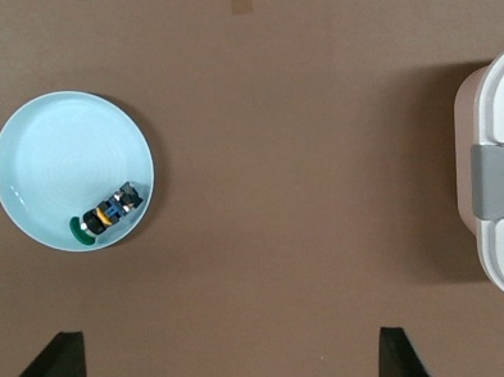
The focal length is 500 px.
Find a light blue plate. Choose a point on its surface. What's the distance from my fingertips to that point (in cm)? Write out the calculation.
Where the fingertips would meet: pixel (235, 339), depth ≈ 16.4 cm
Light blue plate: pixel (71, 146), depth ≈ 57.4 cm
Forward = object depth - fingertip depth = 57.4 - 16.4 = 41.0 cm
Right of the fingertips ≈ -21.6 cm
Down from the fingertips ≈ -6.8 cm
Total distance = √(forward² + right² + down²) = √(41.0² + (-21.6)² + (-6.8)²) = 46.8 cm
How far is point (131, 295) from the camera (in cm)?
59.7
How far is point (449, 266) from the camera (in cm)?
58.4
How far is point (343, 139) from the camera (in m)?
0.57
